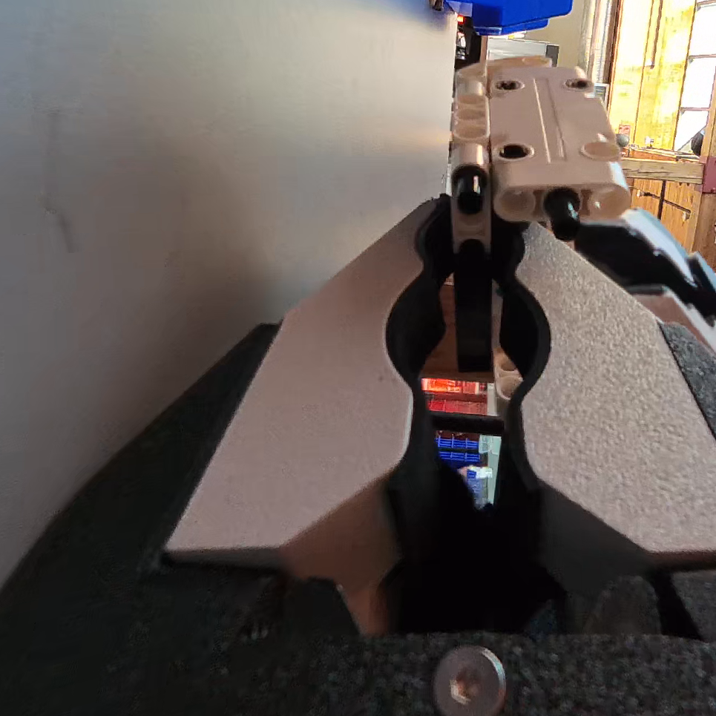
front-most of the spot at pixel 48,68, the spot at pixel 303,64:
the spot at pixel 48,68
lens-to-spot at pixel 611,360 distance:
8.4 cm
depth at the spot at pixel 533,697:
5.2 cm
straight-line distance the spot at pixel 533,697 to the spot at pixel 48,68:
7.5 cm
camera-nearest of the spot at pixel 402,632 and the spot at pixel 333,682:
the spot at pixel 333,682
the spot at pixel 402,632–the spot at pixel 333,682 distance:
11.8 cm
